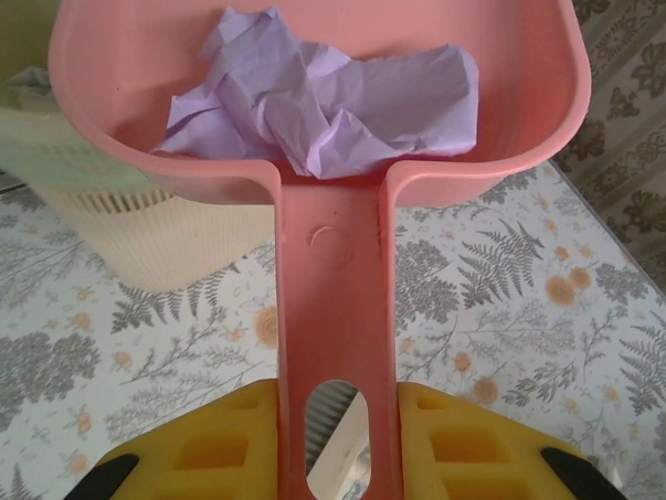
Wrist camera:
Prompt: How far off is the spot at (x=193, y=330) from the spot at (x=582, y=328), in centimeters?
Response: Looks like 46.6 cm.

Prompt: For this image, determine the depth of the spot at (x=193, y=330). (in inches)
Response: Roughly 17.6 in.

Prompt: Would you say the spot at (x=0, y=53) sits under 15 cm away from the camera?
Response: No.

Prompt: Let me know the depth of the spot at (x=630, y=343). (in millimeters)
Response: That's 539 mm.

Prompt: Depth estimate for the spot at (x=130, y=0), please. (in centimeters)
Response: It's about 13.1 cm away.

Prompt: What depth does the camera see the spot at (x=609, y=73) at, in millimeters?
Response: 585 mm from the camera.

